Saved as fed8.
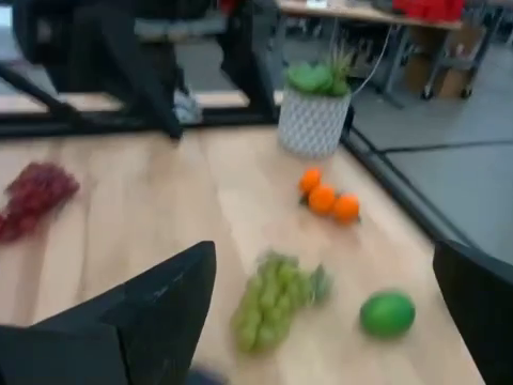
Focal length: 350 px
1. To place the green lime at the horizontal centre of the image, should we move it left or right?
Left
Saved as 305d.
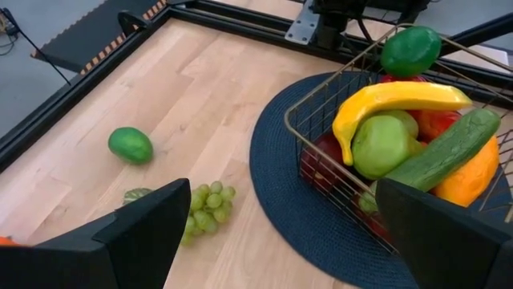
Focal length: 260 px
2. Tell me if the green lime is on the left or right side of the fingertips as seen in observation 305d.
Left
